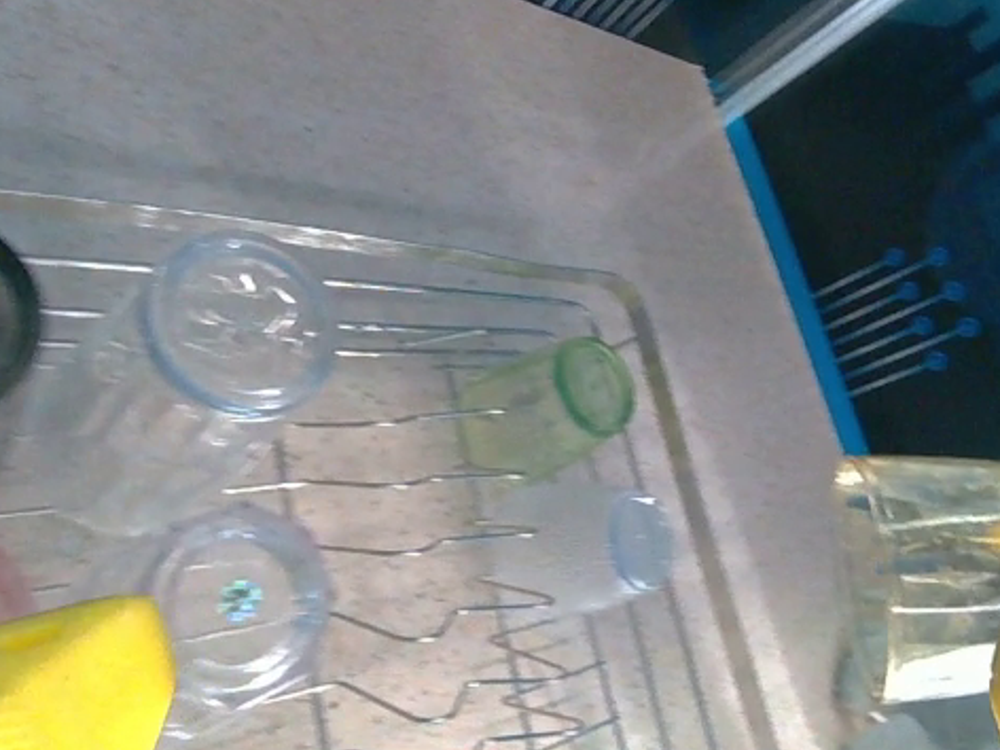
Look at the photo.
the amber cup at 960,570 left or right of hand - right
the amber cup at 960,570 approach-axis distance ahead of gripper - 4.0 in
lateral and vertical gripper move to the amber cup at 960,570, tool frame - 4.0 in right, then 3.2 in down
